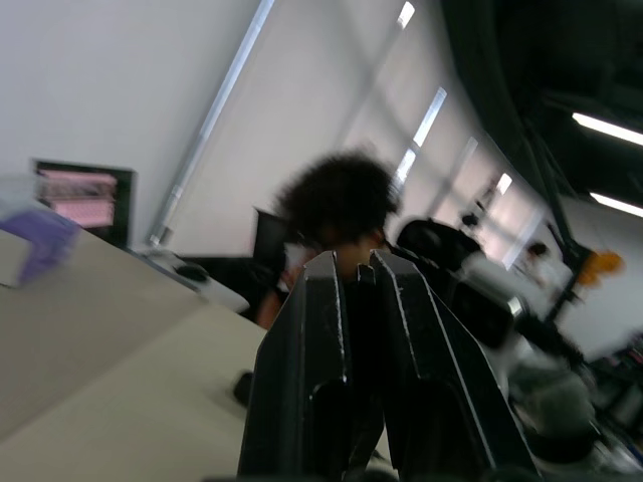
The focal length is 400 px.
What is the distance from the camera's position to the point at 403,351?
62 mm

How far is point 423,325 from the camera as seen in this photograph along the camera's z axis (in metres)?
0.065

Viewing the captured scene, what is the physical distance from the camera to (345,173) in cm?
85.9

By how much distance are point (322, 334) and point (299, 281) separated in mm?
16

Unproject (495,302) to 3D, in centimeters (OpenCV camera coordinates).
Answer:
(10.1, 3.8, 22.7)

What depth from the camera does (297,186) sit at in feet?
2.934

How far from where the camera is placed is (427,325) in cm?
6.5

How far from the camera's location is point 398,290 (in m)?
0.071

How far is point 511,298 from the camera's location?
0.730 feet

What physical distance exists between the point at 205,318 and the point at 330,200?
0.346m

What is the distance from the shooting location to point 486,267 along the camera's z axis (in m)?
0.242

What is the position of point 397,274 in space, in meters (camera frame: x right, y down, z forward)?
(0.015, 0.007, 0.075)

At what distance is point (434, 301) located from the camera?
0.234ft

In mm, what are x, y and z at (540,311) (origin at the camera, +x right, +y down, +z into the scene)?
(130, 44, 232)
